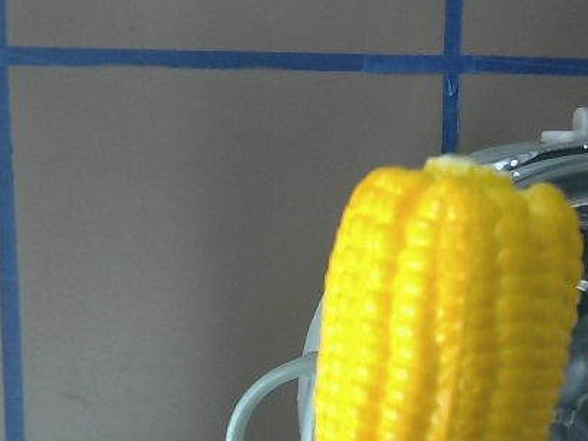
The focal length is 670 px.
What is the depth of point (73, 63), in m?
0.356
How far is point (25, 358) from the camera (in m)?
0.366
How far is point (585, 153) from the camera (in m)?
0.266
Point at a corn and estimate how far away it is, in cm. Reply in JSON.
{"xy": [454, 267], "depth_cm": 12.3}
